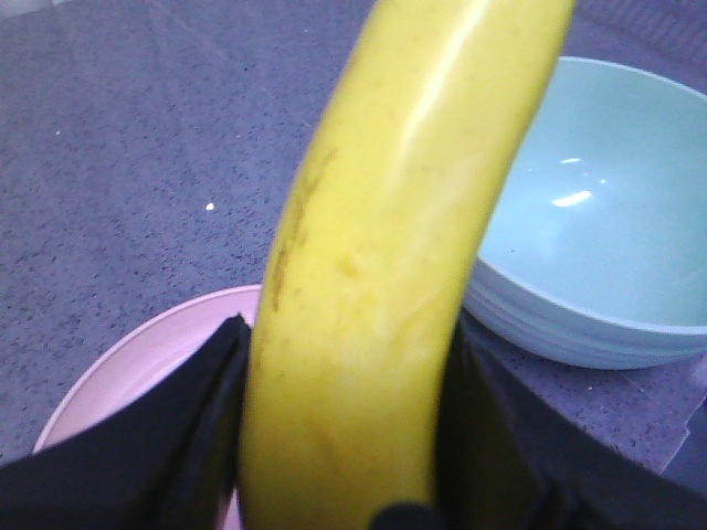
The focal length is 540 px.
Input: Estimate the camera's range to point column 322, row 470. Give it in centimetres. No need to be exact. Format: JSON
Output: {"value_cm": 9}
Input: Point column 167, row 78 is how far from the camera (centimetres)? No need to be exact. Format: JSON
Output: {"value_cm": 47}
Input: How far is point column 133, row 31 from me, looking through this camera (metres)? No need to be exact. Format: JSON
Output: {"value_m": 0.52}
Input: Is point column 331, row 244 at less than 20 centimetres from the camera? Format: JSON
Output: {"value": true}
